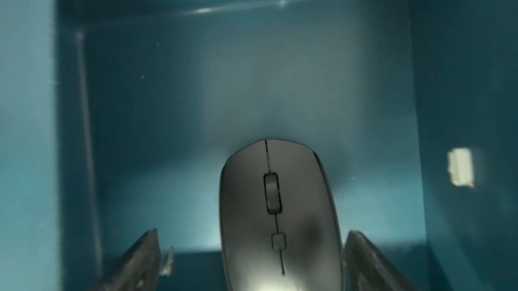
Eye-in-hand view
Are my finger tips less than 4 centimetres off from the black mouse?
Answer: yes
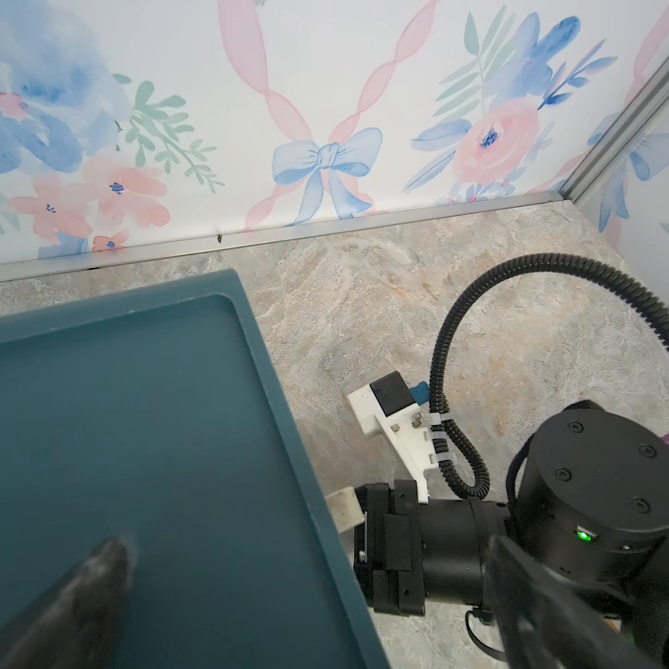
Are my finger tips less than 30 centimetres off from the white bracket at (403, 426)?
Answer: yes
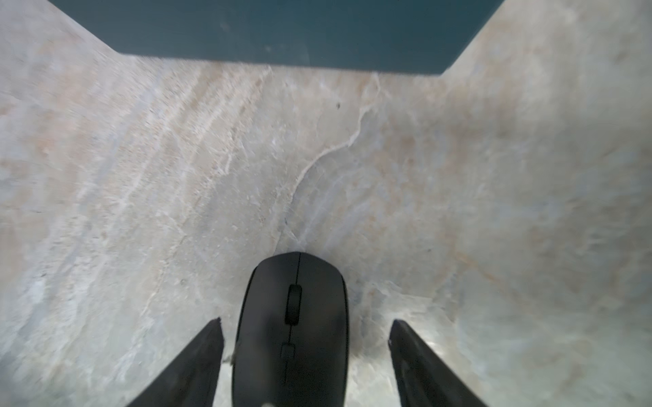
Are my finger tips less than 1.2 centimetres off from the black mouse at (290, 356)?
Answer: no
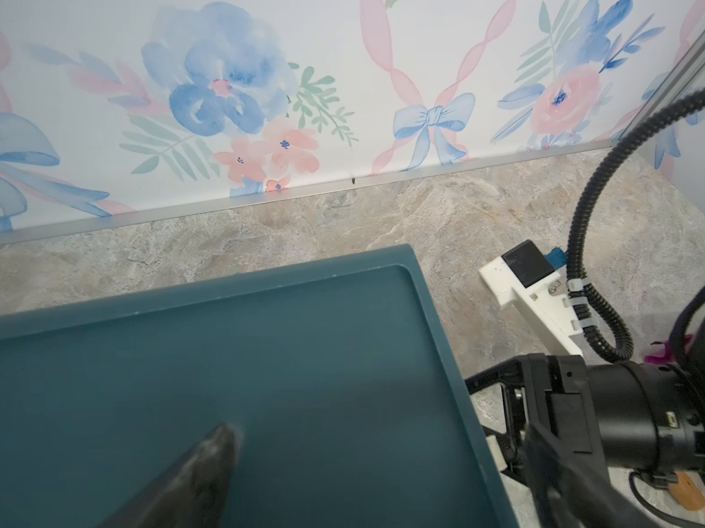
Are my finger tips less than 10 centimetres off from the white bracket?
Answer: no
